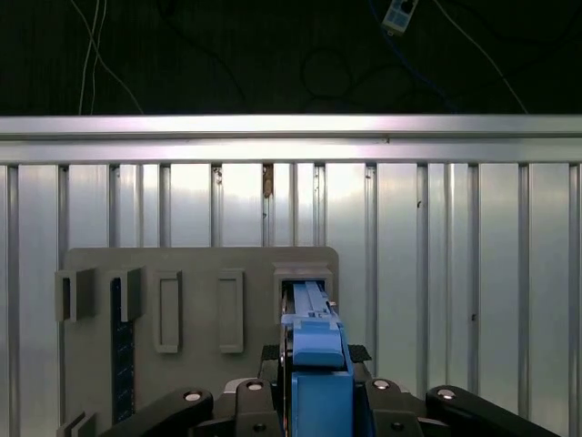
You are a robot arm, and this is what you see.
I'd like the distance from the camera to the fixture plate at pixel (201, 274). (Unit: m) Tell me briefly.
Roughly 0.27 m from the viewpoint.
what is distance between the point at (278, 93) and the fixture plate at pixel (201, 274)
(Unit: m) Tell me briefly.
Best guess: 0.94 m.
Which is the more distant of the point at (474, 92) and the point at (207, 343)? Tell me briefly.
The point at (474, 92) is more distant.
